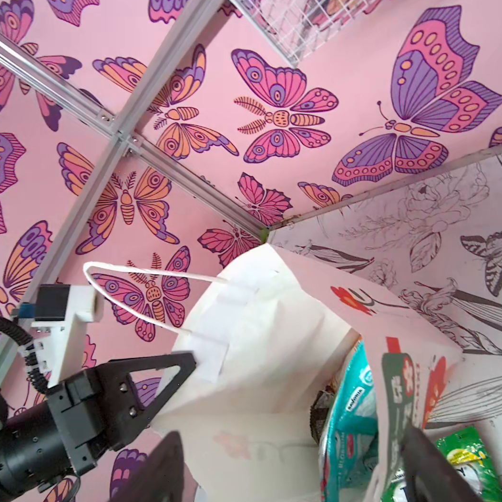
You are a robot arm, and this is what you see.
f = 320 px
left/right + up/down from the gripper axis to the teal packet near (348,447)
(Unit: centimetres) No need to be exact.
Right: 5 cm, down: 15 cm.
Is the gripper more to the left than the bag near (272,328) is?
No.
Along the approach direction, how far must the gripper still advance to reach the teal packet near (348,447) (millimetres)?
108 mm.
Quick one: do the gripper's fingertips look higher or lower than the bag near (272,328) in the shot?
Lower.
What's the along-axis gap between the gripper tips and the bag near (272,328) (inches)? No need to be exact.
9 in.
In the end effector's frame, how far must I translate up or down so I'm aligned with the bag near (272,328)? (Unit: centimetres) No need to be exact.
Down: 13 cm.
